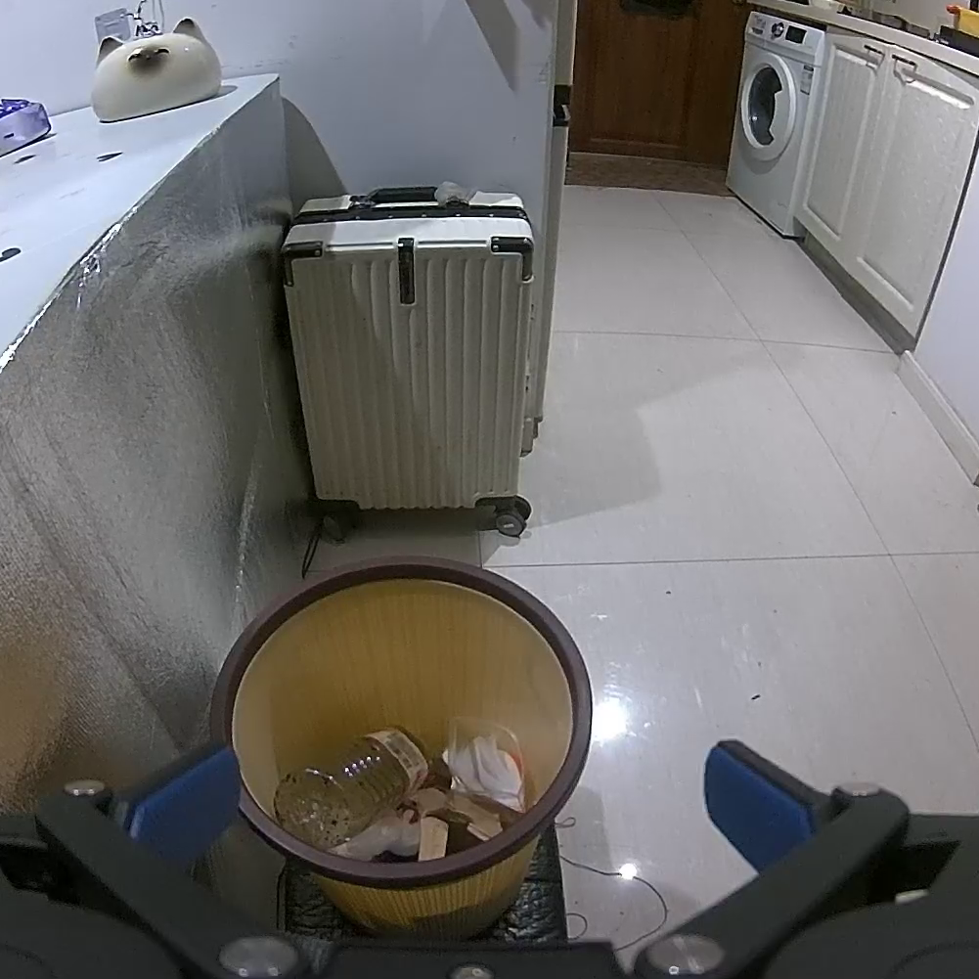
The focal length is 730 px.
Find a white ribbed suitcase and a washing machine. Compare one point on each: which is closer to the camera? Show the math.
White ribbed suitcase: pixel (410, 296), depth ~ 93.2 cm
Washing machine: pixel (784, 54), depth ~ 192.9 cm
Depths: 93.2 < 192.9
Closer: white ribbed suitcase
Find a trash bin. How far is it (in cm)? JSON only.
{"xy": [415, 645], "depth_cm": 58.6}
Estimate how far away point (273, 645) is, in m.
0.508
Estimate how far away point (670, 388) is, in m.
1.579
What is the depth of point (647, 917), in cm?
82.4
